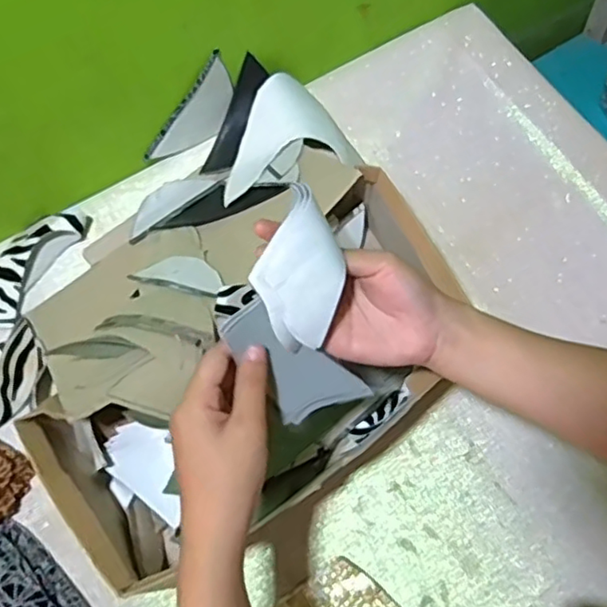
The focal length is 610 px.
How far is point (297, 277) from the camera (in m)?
0.374
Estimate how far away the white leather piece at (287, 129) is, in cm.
65.0
